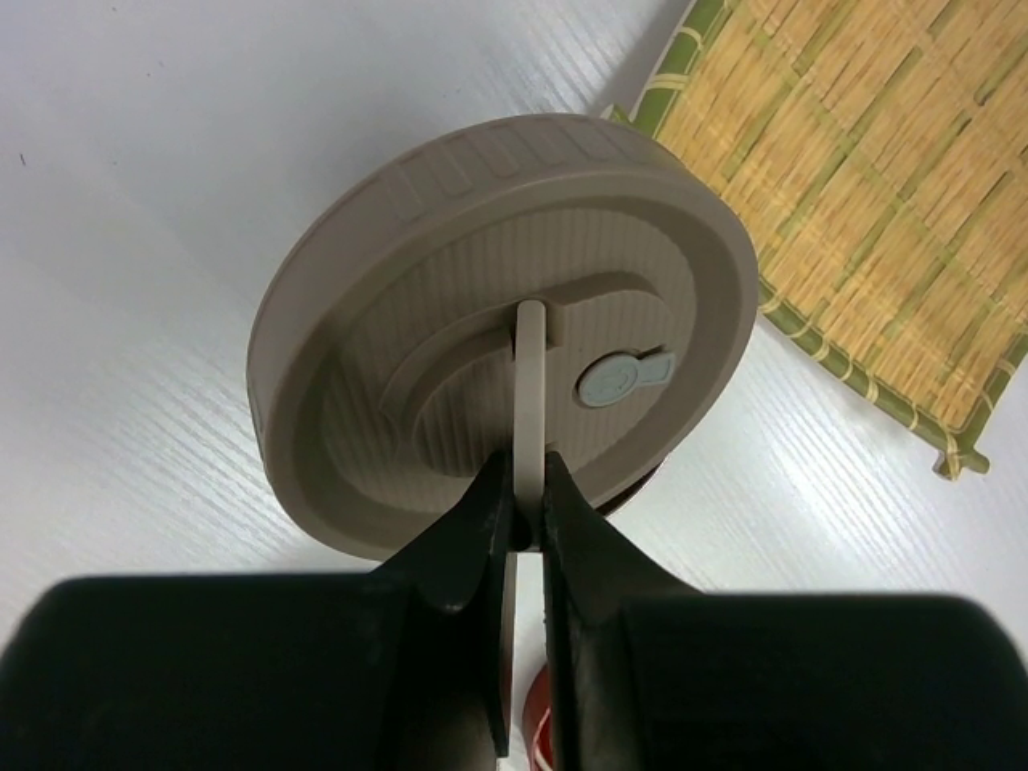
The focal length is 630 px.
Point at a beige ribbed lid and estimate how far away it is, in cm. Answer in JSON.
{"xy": [379, 368], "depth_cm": 11.8}
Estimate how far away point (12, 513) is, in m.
0.20
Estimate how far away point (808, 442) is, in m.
0.27
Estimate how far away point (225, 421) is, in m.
0.21
